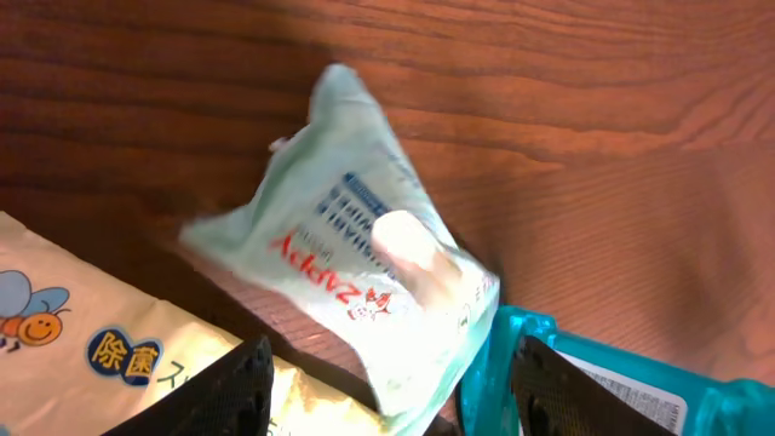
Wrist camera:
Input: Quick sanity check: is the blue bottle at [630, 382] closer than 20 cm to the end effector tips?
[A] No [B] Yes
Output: B
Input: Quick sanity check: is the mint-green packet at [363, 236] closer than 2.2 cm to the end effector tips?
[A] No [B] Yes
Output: A
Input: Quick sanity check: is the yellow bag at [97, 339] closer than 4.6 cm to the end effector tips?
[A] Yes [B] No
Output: B
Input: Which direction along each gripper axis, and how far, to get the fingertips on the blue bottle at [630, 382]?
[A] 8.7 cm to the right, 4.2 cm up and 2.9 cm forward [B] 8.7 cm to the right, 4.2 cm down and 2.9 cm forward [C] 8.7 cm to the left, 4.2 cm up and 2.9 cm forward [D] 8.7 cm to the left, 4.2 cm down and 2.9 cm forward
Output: B
